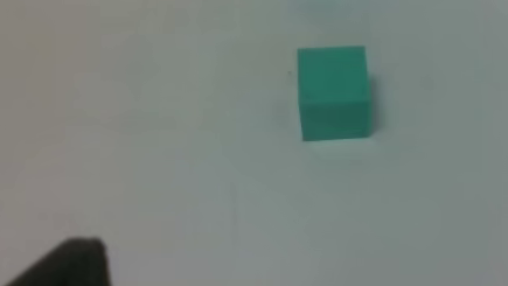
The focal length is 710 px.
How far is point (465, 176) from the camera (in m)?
0.410
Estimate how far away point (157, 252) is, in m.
0.382
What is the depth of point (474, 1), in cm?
50.0
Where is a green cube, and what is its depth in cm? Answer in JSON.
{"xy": [333, 75], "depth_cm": 40.7}
